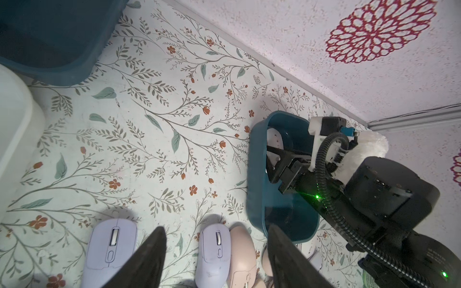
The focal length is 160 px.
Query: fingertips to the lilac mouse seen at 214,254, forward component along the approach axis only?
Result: around 9.8 cm
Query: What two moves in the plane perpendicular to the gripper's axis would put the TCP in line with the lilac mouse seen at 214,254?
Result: left 0.8 cm and down 18.9 cm
